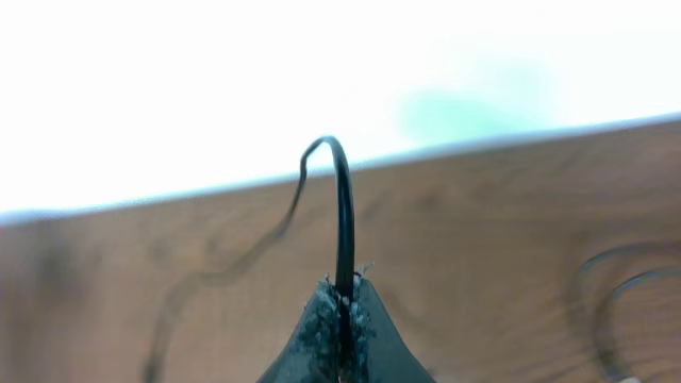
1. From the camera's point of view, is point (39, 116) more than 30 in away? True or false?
False.
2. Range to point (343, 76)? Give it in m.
0.373 m.
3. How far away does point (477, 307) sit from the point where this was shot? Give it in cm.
42.4 cm.
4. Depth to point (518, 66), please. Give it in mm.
379 mm.
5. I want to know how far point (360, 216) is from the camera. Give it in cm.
50.4 cm.
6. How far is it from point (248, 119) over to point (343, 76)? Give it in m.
0.133 m.
